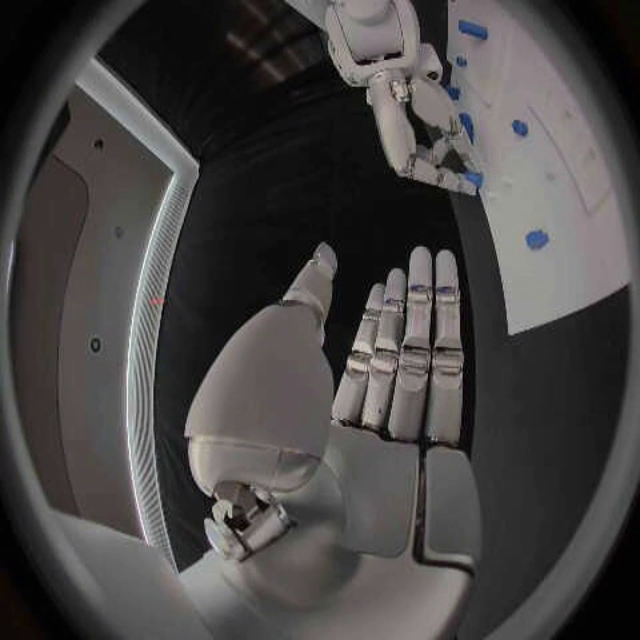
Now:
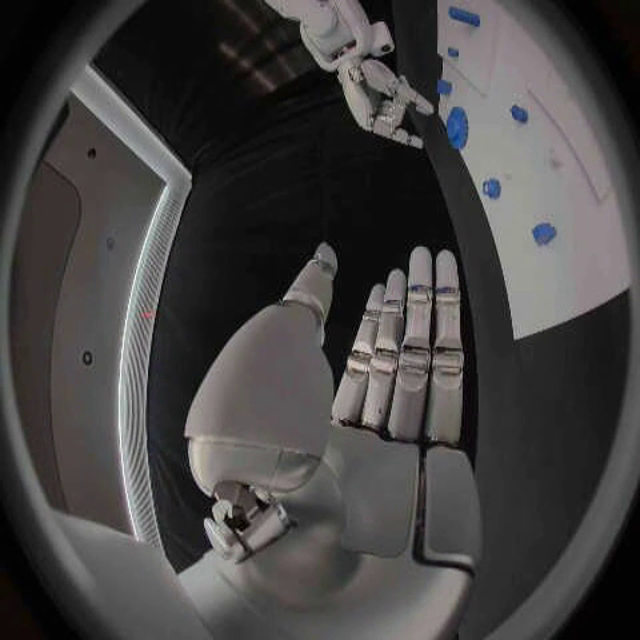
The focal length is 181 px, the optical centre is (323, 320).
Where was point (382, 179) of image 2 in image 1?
[389, 174]
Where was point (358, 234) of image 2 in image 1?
[364, 227]
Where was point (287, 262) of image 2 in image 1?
[294, 252]
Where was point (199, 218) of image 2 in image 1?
[207, 206]
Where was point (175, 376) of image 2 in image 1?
[182, 362]
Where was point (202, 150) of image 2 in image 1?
[209, 139]
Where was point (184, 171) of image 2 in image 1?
[191, 160]
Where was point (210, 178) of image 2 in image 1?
[217, 167]
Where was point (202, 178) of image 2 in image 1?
[209, 166]
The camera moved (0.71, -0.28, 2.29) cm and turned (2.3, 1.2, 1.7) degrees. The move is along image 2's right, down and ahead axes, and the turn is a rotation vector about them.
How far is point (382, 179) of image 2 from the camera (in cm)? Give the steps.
Same point in image 1: (389, 174)
Lens distortion: too large to triangulate
Estimated depth: about 76.4 cm
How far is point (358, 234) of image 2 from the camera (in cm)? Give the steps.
Same point in image 1: (364, 227)
Lens distortion: too large to triangulate
Estimated depth: about 71.6 cm
